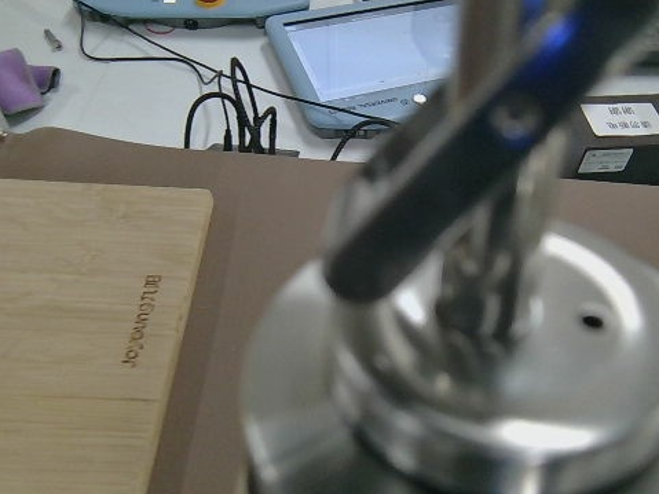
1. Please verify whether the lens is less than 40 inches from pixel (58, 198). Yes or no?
Yes.
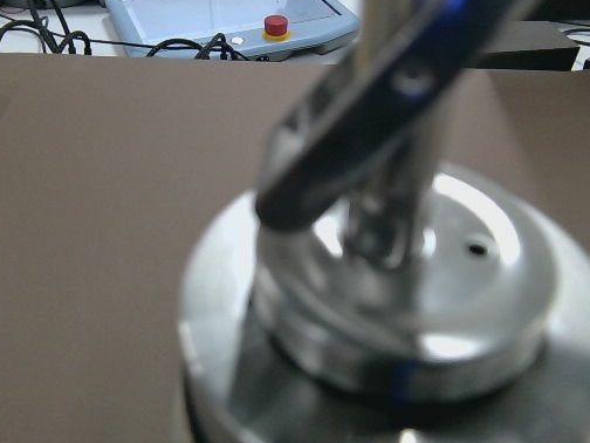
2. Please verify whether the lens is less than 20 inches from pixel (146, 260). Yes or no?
Yes.
